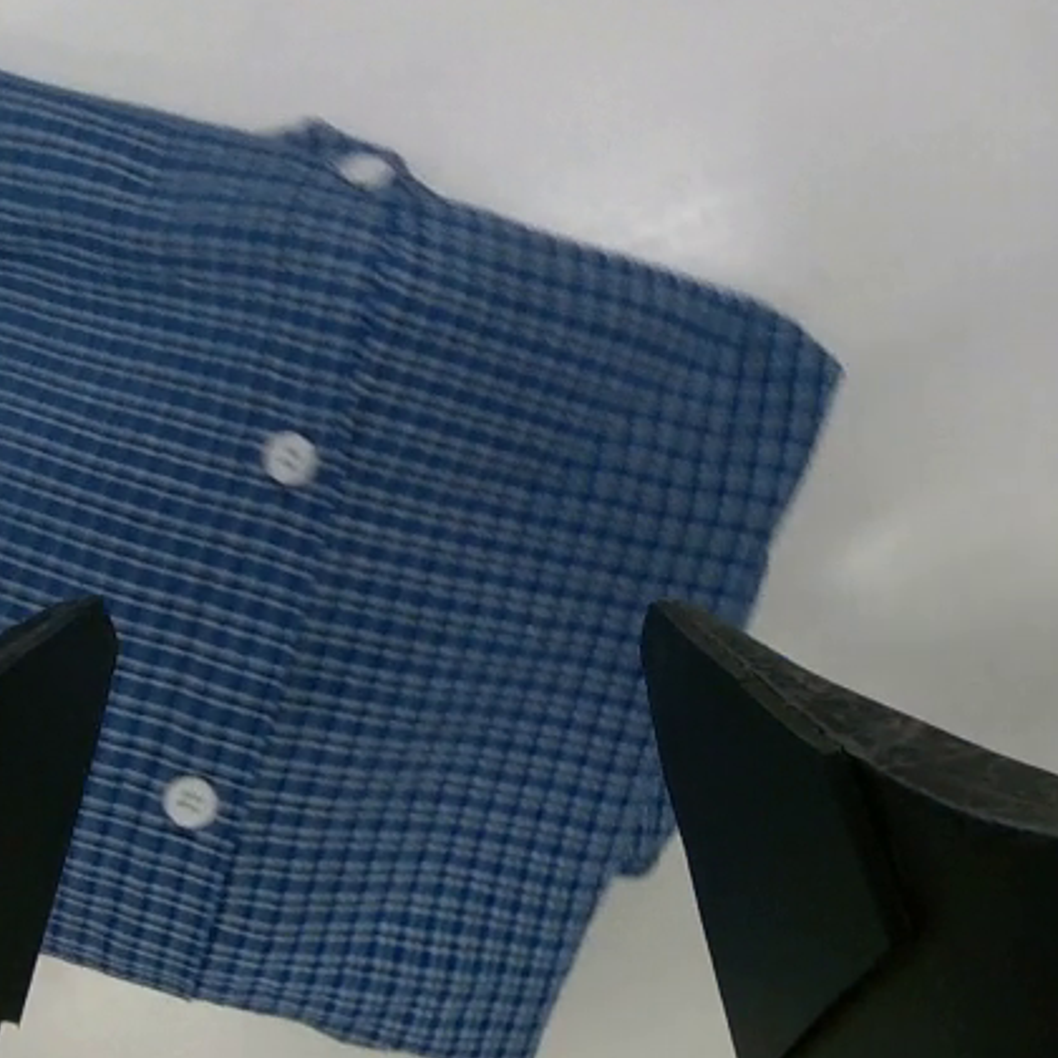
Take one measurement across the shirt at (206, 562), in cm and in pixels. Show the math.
Actual size ≈ 23.8 cm
Edges: (62, 955), (362, 142)
Size in pixels = √((362 - 62)² + (955 - 142)²) = 867 px
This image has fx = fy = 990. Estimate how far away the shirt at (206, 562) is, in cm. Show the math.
Distance = focal length × actual size / size in pixels = 990 × 23.8 / 867 = 27.2 cm
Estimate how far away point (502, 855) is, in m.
0.274
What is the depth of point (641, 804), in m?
0.280
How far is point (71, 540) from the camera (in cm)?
25.1
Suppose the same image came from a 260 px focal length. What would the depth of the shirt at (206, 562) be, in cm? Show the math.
Distance = focal length × actual size / size in pixels = 260 × 23.8 / 867 = 7.1 cm
